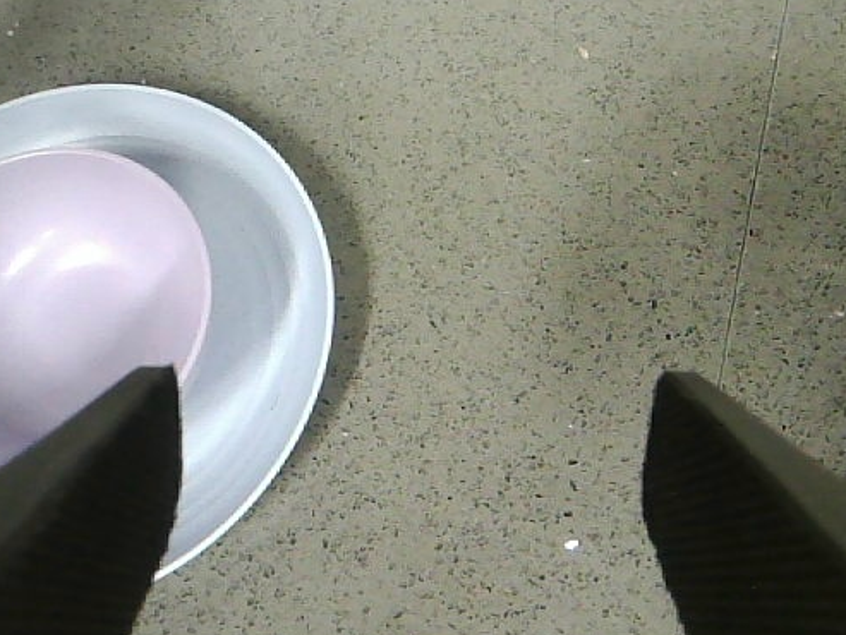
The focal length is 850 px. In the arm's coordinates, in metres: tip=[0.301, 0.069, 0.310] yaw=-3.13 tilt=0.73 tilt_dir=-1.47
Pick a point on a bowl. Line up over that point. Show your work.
Bowl: pixel (52, 275)
Going straight down, the gripper lands at: (453, 498)
Offset right in the picture ≈ -0.179 m
Offset up in the picture ≈ 0.092 m
Picture right, in the arm's axes = (cos(yaw), sin(yaw)) = (cos(-3.13), sin(-3.13)) = (-1.000, -0.012)
Picture up, in the arm's axes = (-sin(yaw), cos(yaw)) = (0.012, -1.000)
Move = offset right · picture right + offset up · picture up = -0.179 · (-1.000, -0.012) + 0.092 · (0.012, -1.000) = (0.180, -0.090) m
Goal = tip + move = (0.301, 0.069) + (0.180, -0.090) = (0.481, -0.021) m
Distance to move = √(0.180² + (-0.090)²) = 0.201 m
Lined up before the move (within 0.02 m)? 0.201 ≥ 0.02, so no
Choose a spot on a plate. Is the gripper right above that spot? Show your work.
Plate: pixel (254, 383)
Going straight down, the gripper lands at: (453, 498)
Offset right in the picture ≈ -0.084 m
Offset up in the picture ≈ 0.046 m
Picture right, in the arm's axes = (cos(yaw), sin(yaw)) = (cos(-3.13), sin(-3.13)) = (-1.000, -0.012)
Picture up, in the arm's axes = (-sin(yaw), cos(yaw)) = (0.012, -1.000)
Move = offset right · picture right + offset up · picture up = -0.084 · (-1.000, -0.012) + 0.046 · (0.012, -1.000) = (0.085, -0.045) m
Goal = tip + move = (0.301, 0.069) + (0.085, -0.045) = (0.386, 0.024) m
Distance to move = √(0.085² + (-0.045)²) = 0.096 m
Lined up (within 0.02 m)? 0.096 ≥ 0.02, so no
